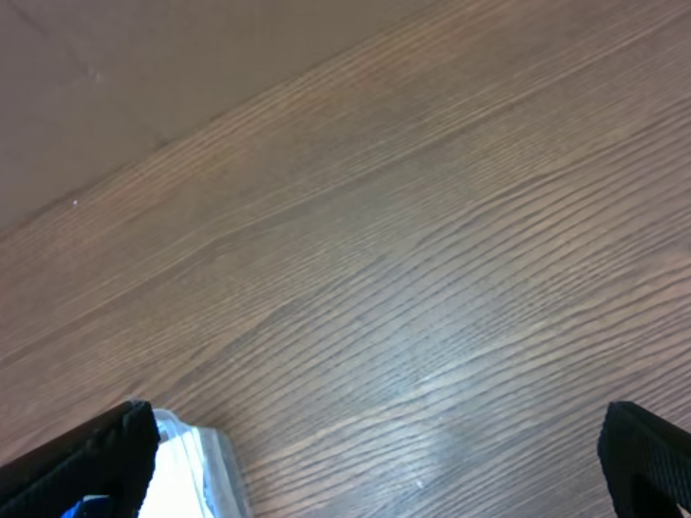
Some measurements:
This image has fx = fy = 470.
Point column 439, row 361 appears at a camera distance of 39.7 centimetres.
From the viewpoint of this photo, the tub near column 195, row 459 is 37.4 centimetres away.
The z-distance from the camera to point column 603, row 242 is 39.4 centimetres.
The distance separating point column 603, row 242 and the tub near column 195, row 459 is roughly 38.5 centimetres.
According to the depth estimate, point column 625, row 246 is 38.8 centimetres from the camera.
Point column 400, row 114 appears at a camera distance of 49.0 centimetres.
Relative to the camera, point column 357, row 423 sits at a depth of 39.7 centimetres.
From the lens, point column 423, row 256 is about 43.2 centimetres away.
